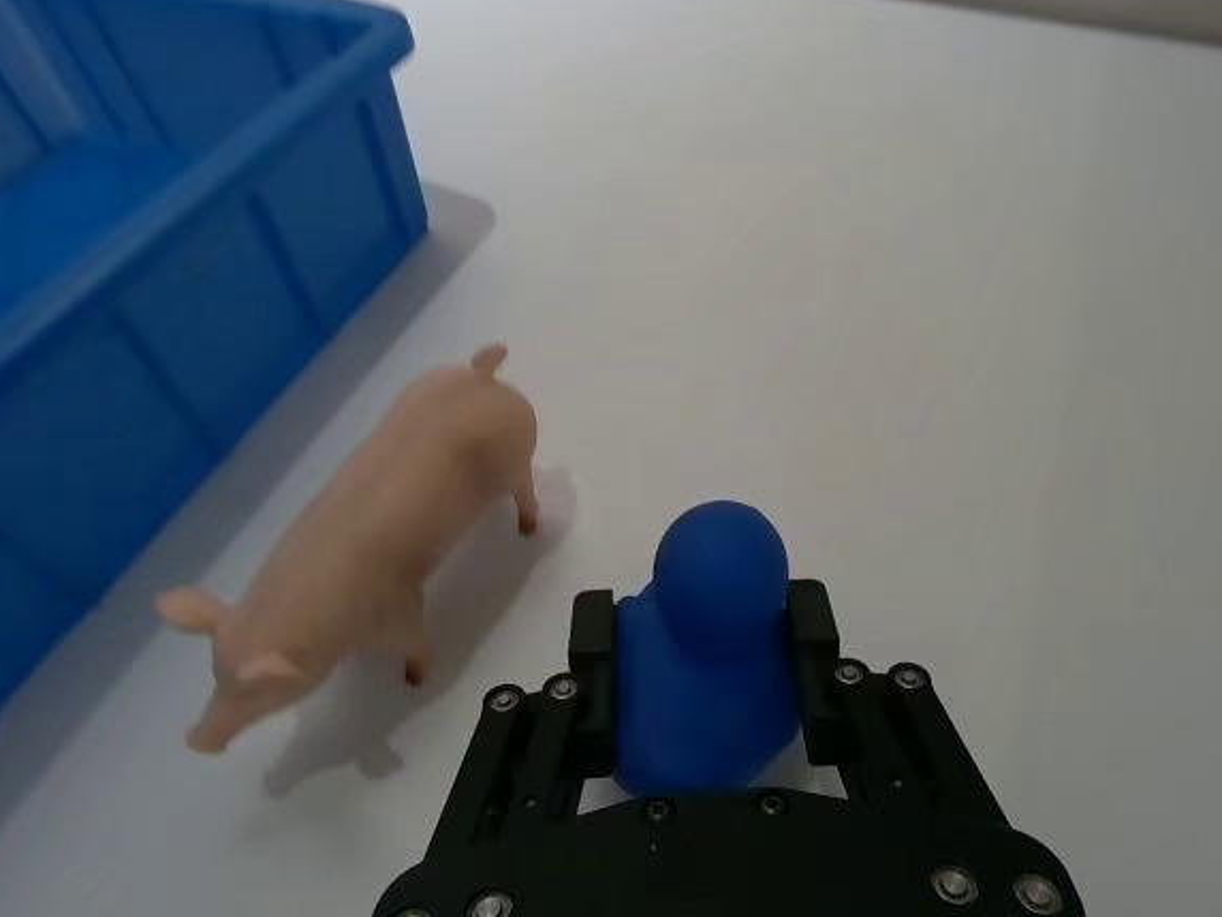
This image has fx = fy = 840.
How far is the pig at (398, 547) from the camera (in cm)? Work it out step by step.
Actual size ≈ 8.6 cm
Opposite edges: (199, 716), (537, 430)
Apparent size = √((537 - 199)² + (716 - 430)²) = 443 px
Distance = focal length · actual size / apparent size = 840 · 8.6 / 443 = 16.3 cm
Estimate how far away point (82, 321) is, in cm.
17.1
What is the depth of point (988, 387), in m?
0.244
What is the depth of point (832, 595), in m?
0.202
